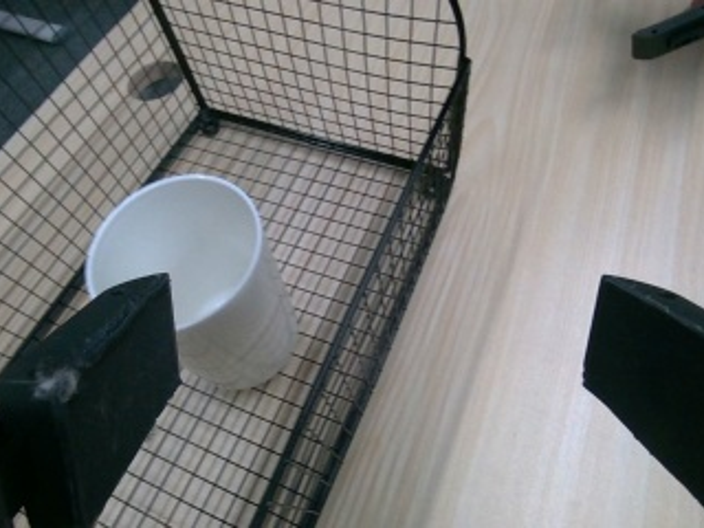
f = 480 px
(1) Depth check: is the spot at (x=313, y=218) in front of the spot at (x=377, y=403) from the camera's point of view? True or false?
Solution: false
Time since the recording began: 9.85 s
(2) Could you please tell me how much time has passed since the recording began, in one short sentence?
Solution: 9.85 seconds have passed since the recording began.
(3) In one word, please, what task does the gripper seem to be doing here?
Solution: Grasping
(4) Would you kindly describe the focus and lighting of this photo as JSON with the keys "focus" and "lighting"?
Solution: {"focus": "slightly soft", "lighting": "bright enough to see clearly"}
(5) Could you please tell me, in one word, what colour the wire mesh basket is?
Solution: Black
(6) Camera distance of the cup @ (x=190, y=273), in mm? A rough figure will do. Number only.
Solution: 255
